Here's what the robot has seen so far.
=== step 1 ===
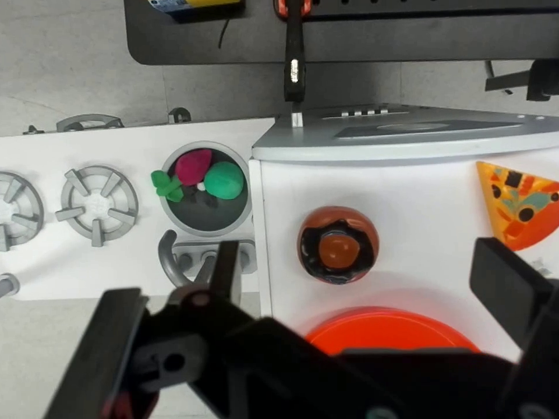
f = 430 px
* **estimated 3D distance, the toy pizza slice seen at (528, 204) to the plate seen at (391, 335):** 0.140m
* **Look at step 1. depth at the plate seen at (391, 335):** 0.340m
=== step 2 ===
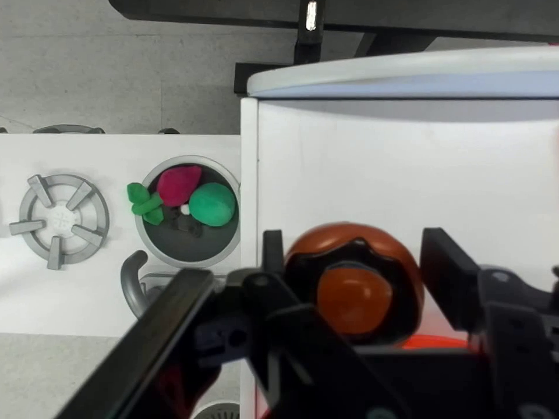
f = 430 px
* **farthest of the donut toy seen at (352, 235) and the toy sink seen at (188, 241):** The toy sink
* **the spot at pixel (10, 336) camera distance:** 1.159m
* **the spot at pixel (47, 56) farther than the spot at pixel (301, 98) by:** 0.851m
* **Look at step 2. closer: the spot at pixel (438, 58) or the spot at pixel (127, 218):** The spot at pixel (438, 58)
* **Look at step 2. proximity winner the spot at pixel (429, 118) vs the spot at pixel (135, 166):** The spot at pixel (429, 118)
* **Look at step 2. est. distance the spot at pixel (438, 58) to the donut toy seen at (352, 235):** 0.078m
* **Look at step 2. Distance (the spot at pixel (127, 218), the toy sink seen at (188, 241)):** 0.094m
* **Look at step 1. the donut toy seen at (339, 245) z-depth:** 0.307m
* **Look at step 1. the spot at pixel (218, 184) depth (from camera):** 0.731m
